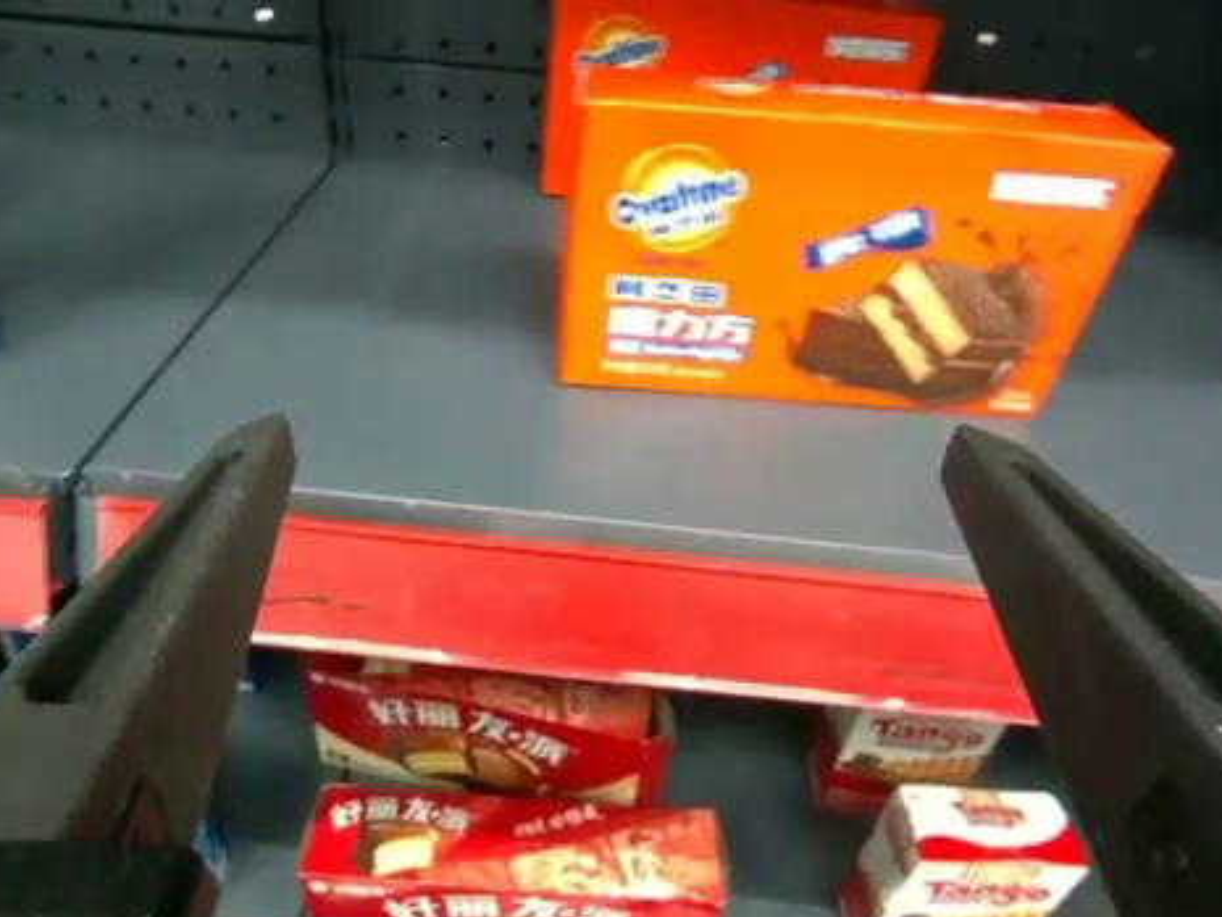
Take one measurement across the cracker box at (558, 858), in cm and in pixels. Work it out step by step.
Actual size ≈ 23.0 cm
Endpoints: (303, 854), (723, 862)
Apparent size = √((723 - 303)² + (862 - 854)²) = 420 px
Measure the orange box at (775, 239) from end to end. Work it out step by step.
Actual size ≈ 17.0 cm
Endpoints: (569, 224), (1112, 265)
Apparent size = √((1112 - 569)² + (265 - 224)²) = 545 px
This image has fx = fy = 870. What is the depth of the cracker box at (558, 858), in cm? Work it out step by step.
Depth = focal length · actual size / apparent size = 870 · 23.0 / 420 = 47.6 cm
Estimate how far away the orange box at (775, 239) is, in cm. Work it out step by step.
Depth = focal length · actual size / apparent size = 870 · 17.0 / 545 = 27.1 cm
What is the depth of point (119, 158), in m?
0.457
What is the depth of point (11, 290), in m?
0.345
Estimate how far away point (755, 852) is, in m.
0.590
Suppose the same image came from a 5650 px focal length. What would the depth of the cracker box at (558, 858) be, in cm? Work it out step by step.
Depth = focal length · actual size / apparent size = 5650 · 23.0 / 420 = 309.4 cm
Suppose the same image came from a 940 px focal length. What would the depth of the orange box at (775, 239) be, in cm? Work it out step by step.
Depth = focal length · actual size / apparent size = 940 · 17.0 / 545 = 29.3 cm
